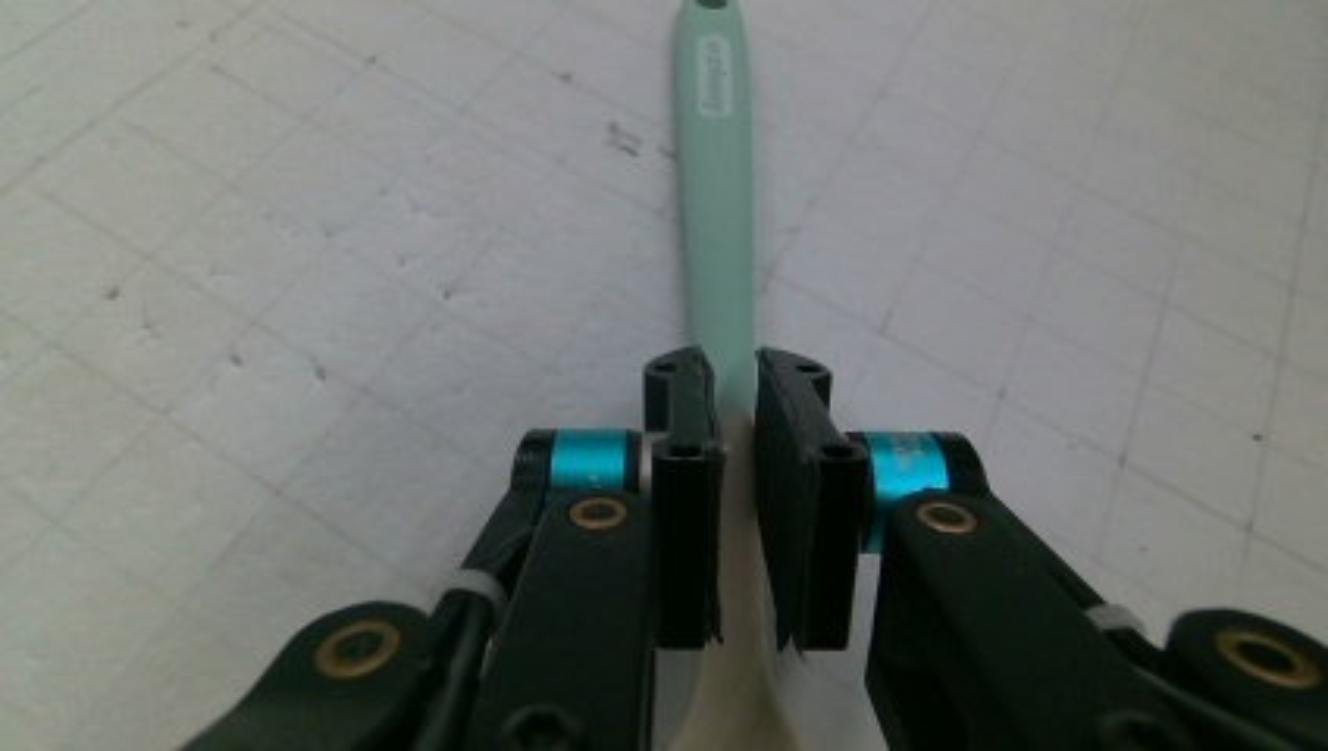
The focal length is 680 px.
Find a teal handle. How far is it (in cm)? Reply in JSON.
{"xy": [712, 104], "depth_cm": 14.0}
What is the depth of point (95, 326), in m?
0.113
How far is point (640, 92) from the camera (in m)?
0.146
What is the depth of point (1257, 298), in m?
0.140
